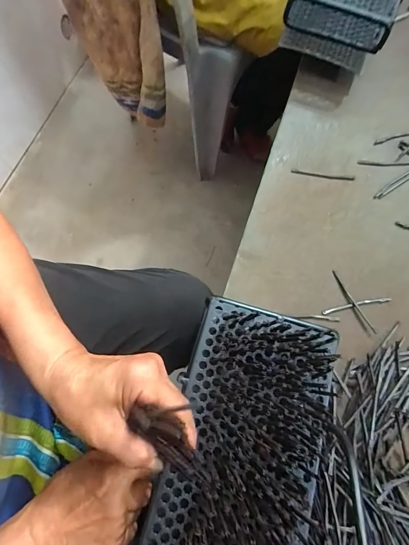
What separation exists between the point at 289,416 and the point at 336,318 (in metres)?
0.16

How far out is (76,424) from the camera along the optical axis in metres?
0.23

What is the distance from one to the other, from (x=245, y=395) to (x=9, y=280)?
24.0cm

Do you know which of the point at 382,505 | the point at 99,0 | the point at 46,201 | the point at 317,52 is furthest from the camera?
the point at 46,201

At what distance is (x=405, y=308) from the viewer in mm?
424

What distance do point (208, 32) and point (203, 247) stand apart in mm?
566

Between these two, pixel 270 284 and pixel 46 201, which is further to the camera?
pixel 46 201

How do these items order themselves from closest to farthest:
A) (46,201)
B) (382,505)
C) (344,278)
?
(382,505) < (344,278) < (46,201)

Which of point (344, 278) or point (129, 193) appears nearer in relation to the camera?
point (344, 278)

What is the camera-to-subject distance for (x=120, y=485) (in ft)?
0.94

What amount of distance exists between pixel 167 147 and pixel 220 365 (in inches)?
39.65

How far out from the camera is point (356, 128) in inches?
19.58

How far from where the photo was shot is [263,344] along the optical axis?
1.050 ft

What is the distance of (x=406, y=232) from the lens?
1.487ft

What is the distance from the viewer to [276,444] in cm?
29.5

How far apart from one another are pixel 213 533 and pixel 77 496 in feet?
0.42

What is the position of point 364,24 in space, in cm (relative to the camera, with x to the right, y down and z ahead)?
(22.8, -35.3, 44.5)

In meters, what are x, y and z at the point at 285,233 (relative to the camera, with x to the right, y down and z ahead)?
(0.115, -0.055, 0.443)

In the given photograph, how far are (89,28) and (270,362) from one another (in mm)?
748

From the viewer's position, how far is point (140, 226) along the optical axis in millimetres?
1072

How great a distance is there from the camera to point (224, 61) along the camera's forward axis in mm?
695

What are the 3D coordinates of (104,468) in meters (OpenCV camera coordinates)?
(-0.095, 0.186, 0.296)

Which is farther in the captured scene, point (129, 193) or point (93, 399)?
point (129, 193)
